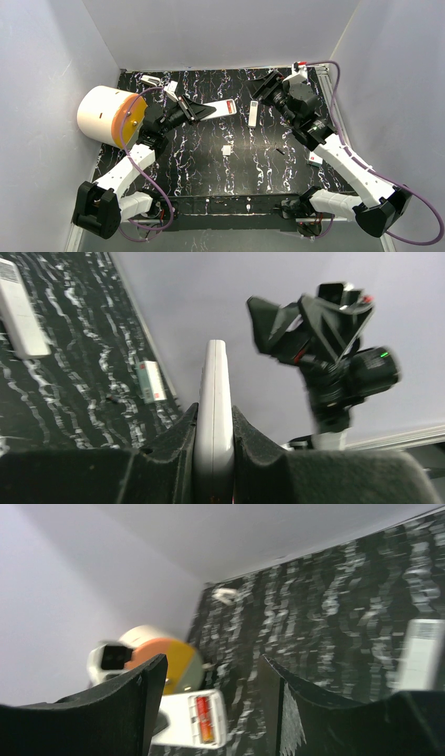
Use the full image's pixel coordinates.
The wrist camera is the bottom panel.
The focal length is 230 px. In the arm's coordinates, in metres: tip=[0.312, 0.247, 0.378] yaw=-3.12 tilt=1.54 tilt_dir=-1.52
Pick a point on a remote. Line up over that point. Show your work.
Remote: pixel (192, 718)
Where the gripper would land: (378, 742)
Offset right in the picture ≈ -0.091 m
Offset up in the picture ≈ -0.006 m (measured parallel to the ground, though from here the point appears above the landing spot)
Picture right, in the arm's axes = (cos(yaw), sin(yaw)) = (cos(-3.12), sin(-3.12)) = (-1.000, -0.022)
Picture up, in the arm's axes = (-sin(yaw), cos(yaw)) = (0.022, -1.000)
Move = offset right * picture right + offset up * picture up = -0.091 * (-1.000, -0.022) + (-0.006) * (0.022, -1.000) = (0.091, 0.008) m
Goal = tip + move = (0.312, 0.247) + (0.091, 0.008) = (0.403, 0.255) m
Distance to move = sqrt(0.091^2 + 0.008^2) = 0.091 m
Lined up already (within 0.02 m)? 0.091 >= 0.02, so no
